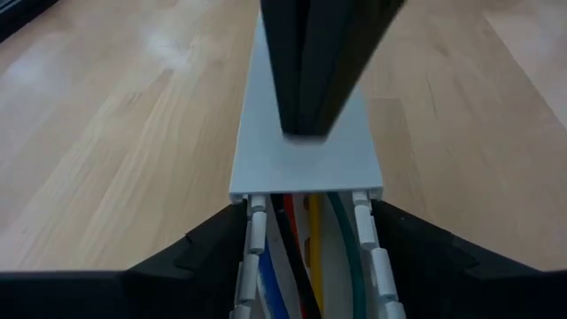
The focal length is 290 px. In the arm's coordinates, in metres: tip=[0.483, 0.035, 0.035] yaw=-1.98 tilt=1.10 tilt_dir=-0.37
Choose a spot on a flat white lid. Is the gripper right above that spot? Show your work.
Flat white lid: at (305, 164)
Where the gripper would land: (311, 212)
Offset right in the picture ≈ -0.002 m
Offset up in the picture ≈ 0.007 m
Picture right, in the arm's axes = (cos(yaw), sin(yaw)) = (cos(-1.98), sin(-1.98)) = (-0.398, -0.917)
Picture up, in the arm's axes = (-sin(yaw), cos(yaw)) = (0.917, -0.398)
Move = offset right * picture right + offset up * picture up = -0.002 * (-0.398, -0.917) + 0.007 * (0.917, -0.398) = (0.007, -0.001) m
Goal = tip + move = (0.483, 0.035) + (0.007, -0.001) = (0.490, 0.034) m
Distance to move = sqrt(0.007^2 + (-0.001)^2) = 0.007 m
Lined up (within 0.02 m)? 0.007 < 0.02, so yes
